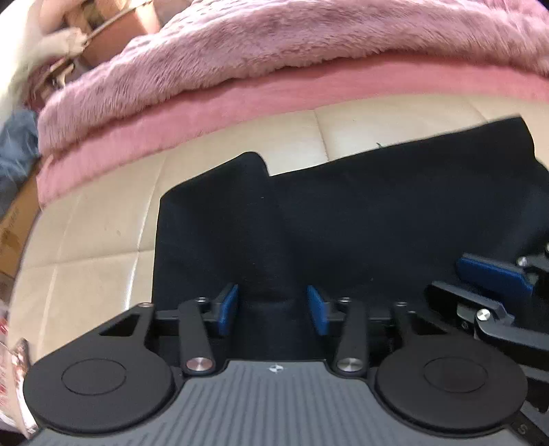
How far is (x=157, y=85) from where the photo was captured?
29.5cm

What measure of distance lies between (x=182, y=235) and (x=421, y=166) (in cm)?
20.1

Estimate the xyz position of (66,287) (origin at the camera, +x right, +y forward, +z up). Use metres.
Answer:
(-0.271, 0.239, -0.075)

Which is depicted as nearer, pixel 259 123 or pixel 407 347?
pixel 407 347

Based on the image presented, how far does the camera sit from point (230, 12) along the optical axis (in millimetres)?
272

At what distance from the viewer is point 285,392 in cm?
5.0

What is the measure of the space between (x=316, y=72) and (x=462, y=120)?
0.639ft

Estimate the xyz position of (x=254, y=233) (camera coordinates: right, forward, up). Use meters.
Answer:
(-0.013, 0.159, -0.003)

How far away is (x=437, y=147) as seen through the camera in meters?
0.18

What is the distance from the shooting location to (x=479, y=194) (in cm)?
15.1

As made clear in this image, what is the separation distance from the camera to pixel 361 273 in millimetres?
154

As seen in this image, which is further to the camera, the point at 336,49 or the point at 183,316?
the point at 336,49

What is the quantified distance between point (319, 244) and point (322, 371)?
0.12 metres

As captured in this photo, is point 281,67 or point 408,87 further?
point 281,67

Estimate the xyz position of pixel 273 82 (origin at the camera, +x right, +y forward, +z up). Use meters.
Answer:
(-0.003, 0.299, 0.194)

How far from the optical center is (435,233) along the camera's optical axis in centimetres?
15.1

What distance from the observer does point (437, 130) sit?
0.20 m

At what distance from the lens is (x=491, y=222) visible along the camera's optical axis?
139mm

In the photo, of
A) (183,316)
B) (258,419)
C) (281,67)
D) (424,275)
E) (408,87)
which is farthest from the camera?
(281,67)

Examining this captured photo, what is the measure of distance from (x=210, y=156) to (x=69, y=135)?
336mm

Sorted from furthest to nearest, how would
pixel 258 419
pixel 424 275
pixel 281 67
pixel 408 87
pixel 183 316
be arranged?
pixel 281 67 → pixel 408 87 → pixel 424 275 → pixel 183 316 → pixel 258 419

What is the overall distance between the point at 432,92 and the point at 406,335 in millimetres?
315

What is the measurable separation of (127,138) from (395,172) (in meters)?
0.38
